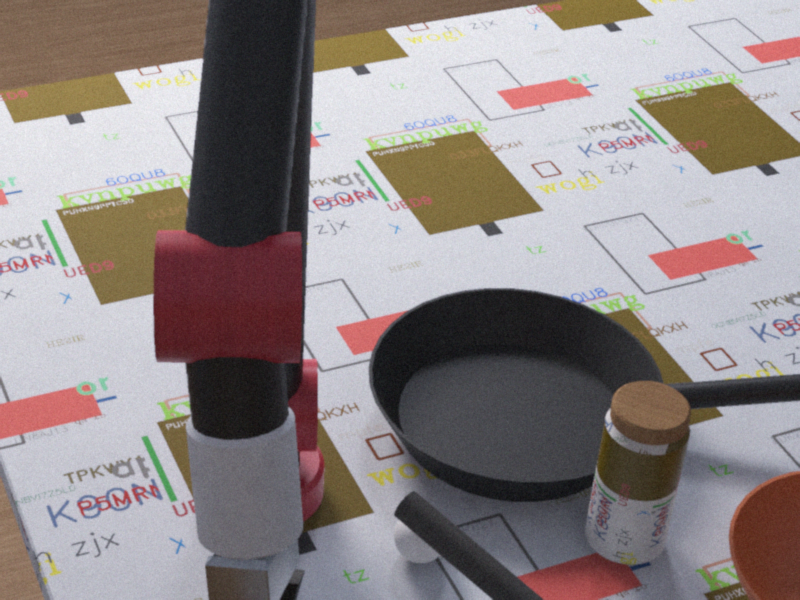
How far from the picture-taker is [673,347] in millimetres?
1422

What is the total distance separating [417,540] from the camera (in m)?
1.176

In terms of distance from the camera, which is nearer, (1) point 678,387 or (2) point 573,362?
(1) point 678,387

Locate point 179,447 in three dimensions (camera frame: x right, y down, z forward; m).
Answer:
(-0.175, 0.117, 1.284)

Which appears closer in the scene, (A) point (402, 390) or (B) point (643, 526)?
(B) point (643, 526)

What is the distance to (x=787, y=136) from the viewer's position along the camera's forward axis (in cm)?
171.6

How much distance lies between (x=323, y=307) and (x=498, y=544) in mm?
314

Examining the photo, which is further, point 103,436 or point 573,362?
point 573,362

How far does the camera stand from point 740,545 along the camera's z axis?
3.876 ft

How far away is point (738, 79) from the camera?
5.930 feet

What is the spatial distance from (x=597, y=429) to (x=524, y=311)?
0.134 metres

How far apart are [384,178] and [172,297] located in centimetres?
81.6

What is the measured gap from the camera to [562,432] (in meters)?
1.319

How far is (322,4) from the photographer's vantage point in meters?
3.693

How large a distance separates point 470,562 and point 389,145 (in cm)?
68.8

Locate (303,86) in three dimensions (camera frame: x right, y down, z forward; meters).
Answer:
(-0.058, -0.128, 0.975)

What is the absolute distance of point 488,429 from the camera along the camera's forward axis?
51.84 inches

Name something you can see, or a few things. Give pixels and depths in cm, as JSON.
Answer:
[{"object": "pan", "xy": [521, 389], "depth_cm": 135.9}]
